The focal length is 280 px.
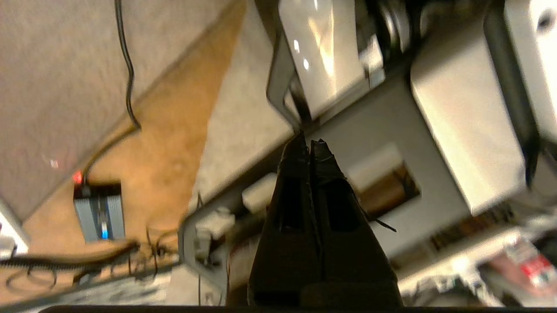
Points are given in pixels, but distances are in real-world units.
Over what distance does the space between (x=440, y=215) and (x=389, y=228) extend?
0.146 ft

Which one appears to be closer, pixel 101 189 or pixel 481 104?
pixel 481 104

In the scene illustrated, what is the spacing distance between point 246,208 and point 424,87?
158mm

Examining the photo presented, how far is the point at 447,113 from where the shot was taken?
20.5cm

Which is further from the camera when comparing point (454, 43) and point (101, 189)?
point (101, 189)

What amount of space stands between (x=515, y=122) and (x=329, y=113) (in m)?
0.14

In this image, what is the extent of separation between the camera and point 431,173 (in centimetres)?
23.0

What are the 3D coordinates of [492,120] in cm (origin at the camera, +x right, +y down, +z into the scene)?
(15.6, -2.9, 20.9)

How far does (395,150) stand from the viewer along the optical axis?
0.22 metres

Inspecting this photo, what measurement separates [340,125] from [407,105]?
49mm

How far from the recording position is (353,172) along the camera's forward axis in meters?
0.23

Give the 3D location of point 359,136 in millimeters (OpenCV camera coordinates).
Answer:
(60, -17, 217)

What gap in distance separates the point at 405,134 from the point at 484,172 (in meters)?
0.08

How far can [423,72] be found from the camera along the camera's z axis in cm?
19.2

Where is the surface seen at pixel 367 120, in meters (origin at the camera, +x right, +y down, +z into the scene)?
(0.064, -0.029, 0.212)

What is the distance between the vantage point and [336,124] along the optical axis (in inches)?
8.44

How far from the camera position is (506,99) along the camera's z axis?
0.668 feet

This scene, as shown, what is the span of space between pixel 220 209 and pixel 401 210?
155 mm

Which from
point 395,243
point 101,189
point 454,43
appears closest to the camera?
point 454,43

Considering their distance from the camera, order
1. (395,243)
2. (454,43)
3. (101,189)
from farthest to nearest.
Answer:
(101,189) → (395,243) → (454,43)

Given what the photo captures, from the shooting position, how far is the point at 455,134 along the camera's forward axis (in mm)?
213

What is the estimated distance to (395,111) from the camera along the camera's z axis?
0.21m

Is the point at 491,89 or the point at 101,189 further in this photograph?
the point at 101,189
